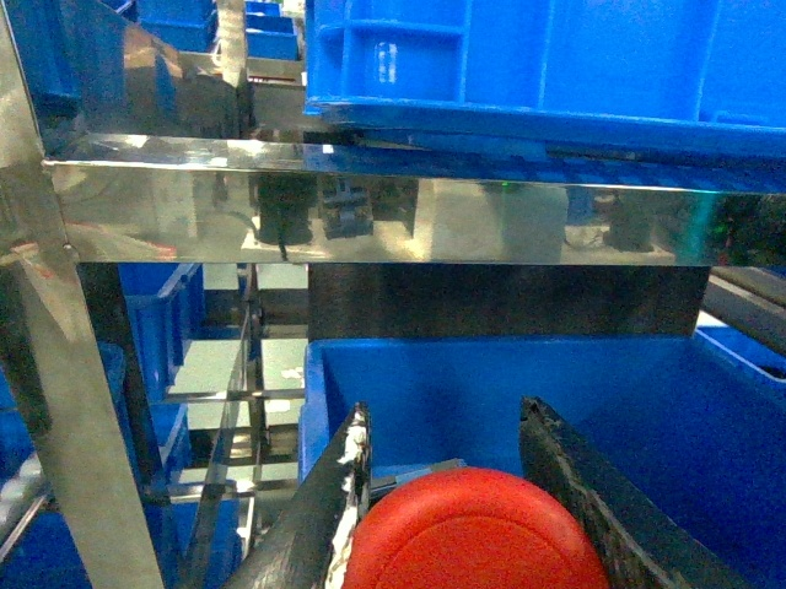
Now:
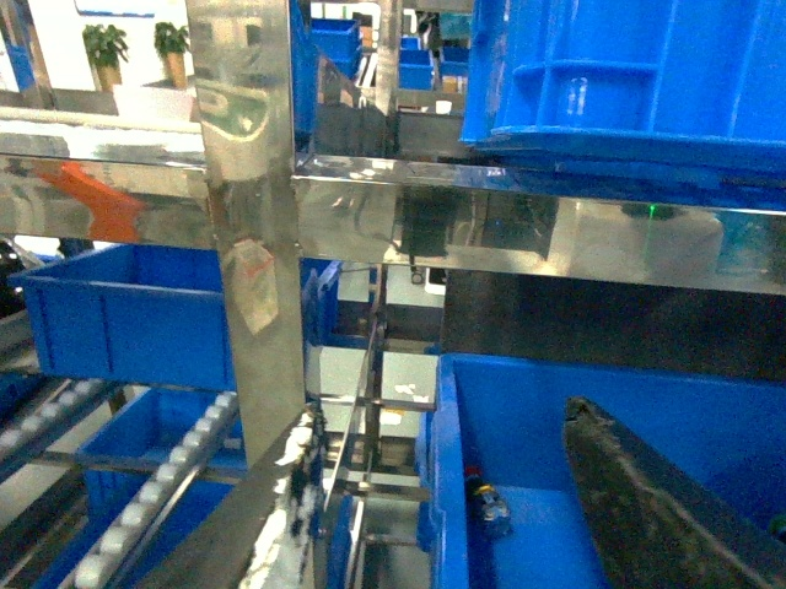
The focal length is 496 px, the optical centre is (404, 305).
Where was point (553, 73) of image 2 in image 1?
[353, 34]
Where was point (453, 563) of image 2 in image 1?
hidden
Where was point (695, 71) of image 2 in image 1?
[502, 37]
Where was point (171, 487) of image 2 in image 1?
[5, 529]
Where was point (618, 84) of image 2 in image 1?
[425, 49]
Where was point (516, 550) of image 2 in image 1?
hidden
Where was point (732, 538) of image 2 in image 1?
on the gripper
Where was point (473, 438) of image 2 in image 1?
hidden
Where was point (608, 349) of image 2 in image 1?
[475, 320]
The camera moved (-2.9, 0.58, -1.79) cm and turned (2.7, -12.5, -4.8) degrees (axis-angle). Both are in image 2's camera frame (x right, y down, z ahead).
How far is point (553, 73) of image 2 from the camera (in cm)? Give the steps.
In image 1: (353, 34)
Lens distortion: small
With the camera's turn undone = (353, 34) rotated by (-2.7, 12.5, 4.8) degrees = (483, 63)
Parallax in x = 483 - 553 = -70 px
Pixels from centre = 483 - 404 = 79 px
Depth = (focal length * move right - pixels from centre * move ahead) / parallax = (496 * (-2.9) - 79 * (-1.79)) / (-70) = (-1438.4 - (-141.41)) / (-70) = -1296.99 / (-70) = 18.5 cm
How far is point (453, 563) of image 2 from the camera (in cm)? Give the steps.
In image 1: hidden, so can't triangulate
Estimated depth: about 29.4 cm
